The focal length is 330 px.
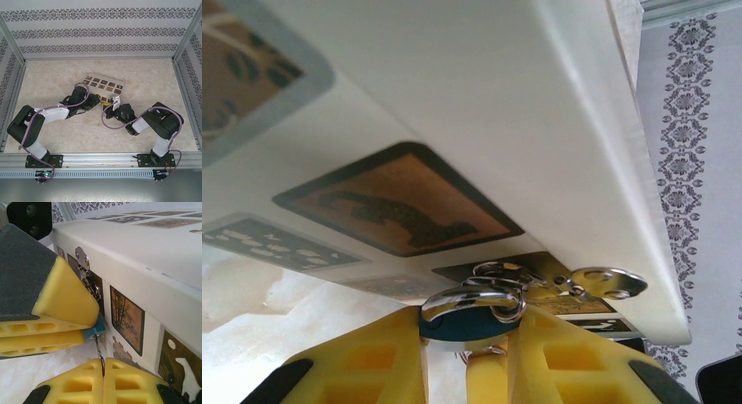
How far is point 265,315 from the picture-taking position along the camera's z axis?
13.0cm

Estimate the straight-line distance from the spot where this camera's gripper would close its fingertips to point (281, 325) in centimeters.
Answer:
8.9

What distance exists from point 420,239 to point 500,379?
69 millimetres

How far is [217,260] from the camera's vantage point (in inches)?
4.59

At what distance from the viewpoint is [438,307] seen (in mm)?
75

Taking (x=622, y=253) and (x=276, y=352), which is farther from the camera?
(x=276, y=352)

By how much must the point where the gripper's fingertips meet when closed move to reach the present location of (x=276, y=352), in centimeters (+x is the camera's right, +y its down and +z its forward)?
(-7.9, 2.6, 4.1)

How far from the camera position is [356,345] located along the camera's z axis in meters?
0.07

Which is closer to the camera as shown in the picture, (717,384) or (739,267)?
(717,384)

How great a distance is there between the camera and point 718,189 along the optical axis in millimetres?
559

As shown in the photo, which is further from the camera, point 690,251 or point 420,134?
point 690,251

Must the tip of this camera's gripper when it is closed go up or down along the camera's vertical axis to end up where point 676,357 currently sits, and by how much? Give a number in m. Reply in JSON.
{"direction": "down", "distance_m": 0.232}

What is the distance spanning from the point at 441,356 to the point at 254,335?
0.12 meters

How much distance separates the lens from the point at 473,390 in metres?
0.11

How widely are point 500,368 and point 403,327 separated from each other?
0.05 m

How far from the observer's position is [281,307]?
0.14m

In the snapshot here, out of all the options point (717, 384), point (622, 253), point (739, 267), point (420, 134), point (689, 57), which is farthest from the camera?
point (689, 57)

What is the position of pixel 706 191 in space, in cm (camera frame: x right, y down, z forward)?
(41.6, -2.3, 57.0)

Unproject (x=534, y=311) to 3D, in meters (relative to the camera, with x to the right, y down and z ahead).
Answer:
(0.017, 0.028, 0.085)

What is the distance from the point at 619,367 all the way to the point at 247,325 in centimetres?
13.0

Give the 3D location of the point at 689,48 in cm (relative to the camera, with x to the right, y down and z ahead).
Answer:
(40.8, -28.7, 60.1)

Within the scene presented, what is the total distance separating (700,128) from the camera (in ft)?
1.91

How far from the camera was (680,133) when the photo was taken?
59.9cm

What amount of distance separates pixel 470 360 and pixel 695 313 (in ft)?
2.00

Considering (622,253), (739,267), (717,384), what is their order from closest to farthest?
(622,253)
(717,384)
(739,267)

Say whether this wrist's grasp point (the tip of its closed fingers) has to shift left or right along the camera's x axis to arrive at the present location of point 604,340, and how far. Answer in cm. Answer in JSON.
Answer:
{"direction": "right", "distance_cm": 2.9}

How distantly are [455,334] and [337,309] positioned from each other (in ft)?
0.32
